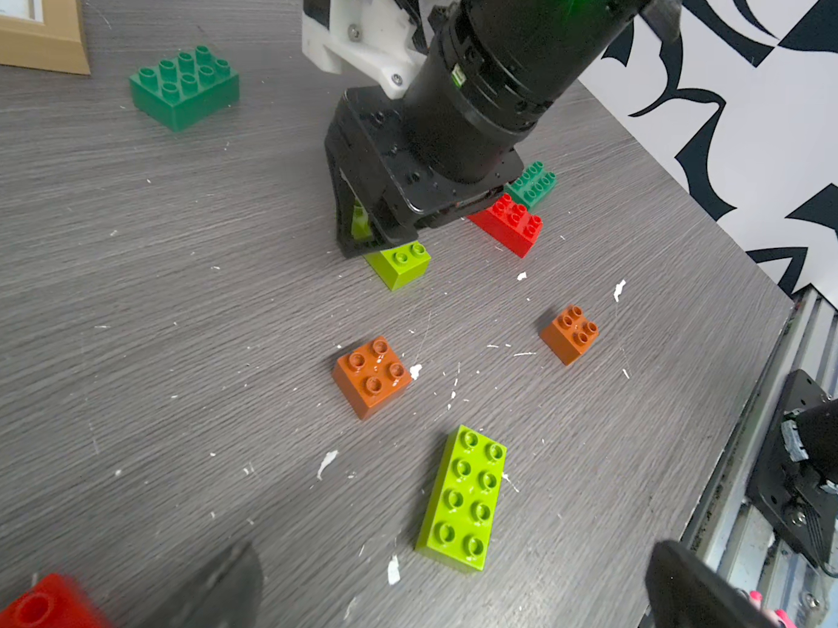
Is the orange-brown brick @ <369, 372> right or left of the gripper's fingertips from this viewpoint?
left
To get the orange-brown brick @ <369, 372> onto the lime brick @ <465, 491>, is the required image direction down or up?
down
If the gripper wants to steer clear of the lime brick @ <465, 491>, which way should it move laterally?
left
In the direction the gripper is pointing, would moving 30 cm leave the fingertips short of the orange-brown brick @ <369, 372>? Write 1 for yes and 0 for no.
0
